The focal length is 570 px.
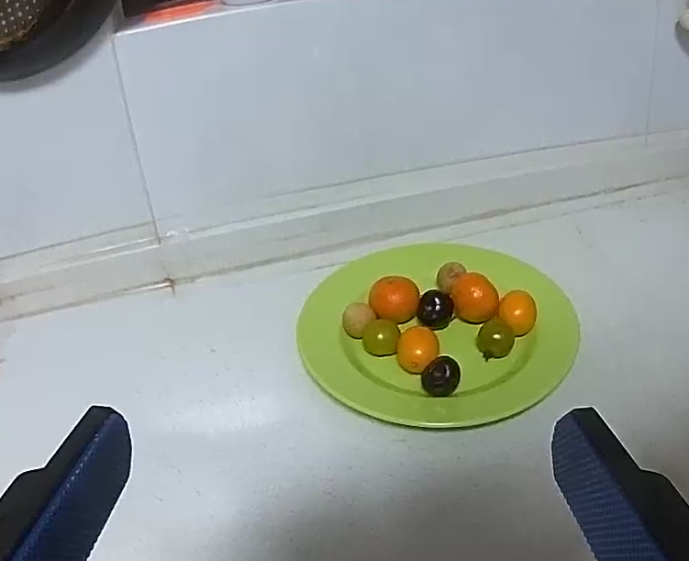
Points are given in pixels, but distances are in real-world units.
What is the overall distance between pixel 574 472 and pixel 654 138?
26.09 inches

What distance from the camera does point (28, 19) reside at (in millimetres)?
354

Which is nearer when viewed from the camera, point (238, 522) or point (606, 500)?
point (606, 500)

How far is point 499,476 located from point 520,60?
1.342 feet

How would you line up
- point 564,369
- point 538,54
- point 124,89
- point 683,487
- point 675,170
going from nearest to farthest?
point 683,487, point 564,369, point 124,89, point 538,54, point 675,170

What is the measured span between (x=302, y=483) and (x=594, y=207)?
46.0cm

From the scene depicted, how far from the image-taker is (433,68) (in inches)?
20.07

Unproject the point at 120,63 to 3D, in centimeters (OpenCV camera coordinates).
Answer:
(-19.3, -18.5, 43.2)

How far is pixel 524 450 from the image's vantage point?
1.121ft

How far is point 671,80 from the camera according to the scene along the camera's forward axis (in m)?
0.586

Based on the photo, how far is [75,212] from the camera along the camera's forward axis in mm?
490

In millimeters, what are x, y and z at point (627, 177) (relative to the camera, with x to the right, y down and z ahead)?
(351, -124, 626)

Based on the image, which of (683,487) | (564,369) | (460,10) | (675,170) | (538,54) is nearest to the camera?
(683,487)

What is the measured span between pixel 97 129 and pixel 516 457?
0.430 m

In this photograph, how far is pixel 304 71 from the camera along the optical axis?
1.575 ft

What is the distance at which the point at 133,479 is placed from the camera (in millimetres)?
345

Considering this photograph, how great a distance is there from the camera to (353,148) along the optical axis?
53.5 cm

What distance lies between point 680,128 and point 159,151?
2.081 ft

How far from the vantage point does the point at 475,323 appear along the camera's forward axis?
44.2 centimetres

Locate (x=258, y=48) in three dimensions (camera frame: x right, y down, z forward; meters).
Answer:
(-0.075, -0.202, 0.459)

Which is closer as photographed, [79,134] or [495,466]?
[495,466]

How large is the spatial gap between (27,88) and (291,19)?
0.793ft
